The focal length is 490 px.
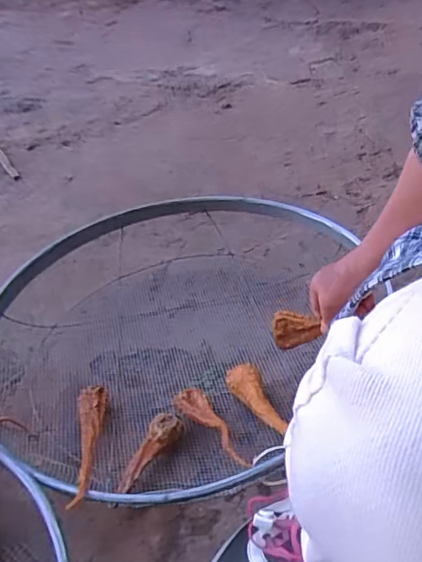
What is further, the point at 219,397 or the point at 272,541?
the point at 219,397

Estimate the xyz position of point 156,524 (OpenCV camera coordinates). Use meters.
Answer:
(-0.055, 0.257, 0.514)

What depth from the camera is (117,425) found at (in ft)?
2.068

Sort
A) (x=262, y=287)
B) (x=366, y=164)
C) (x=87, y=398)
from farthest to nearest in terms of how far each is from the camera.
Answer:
(x=366, y=164) > (x=262, y=287) > (x=87, y=398)

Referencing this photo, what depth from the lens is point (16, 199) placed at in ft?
3.834

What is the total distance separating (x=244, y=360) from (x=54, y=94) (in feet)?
4.335

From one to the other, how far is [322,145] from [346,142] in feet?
0.213

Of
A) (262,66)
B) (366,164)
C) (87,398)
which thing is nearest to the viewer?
(87,398)

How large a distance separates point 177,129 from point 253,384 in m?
0.922

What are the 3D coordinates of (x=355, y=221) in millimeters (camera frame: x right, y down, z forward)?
(279, -111, 923)

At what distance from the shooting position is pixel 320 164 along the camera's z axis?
1.128 metres

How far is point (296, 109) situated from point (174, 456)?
109.0 cm

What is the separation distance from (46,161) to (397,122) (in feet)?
2.821

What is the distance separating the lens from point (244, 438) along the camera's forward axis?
56.6cm

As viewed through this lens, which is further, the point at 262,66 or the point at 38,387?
the point at 262,66

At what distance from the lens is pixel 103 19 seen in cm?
255.9

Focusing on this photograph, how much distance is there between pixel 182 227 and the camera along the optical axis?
0.991m

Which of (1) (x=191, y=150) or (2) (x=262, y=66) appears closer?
(1) (x=191, y=150)

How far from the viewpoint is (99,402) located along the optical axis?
24.18 inches

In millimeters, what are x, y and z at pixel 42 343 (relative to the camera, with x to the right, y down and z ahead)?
(-236, 95, 762)

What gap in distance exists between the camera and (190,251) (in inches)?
36.00

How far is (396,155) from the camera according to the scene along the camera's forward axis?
1.128m

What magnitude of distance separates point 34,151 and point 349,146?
0.772m
